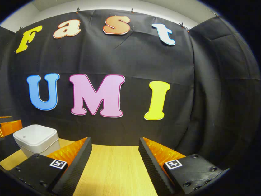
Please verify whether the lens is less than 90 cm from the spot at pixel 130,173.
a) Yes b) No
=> a)
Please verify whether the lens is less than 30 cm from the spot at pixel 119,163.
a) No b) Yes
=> a)
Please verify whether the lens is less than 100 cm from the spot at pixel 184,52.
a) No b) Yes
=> b)
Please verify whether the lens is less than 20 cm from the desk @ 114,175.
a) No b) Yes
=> a)
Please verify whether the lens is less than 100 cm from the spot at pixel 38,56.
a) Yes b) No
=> a)
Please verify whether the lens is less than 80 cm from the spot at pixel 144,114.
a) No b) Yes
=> b)
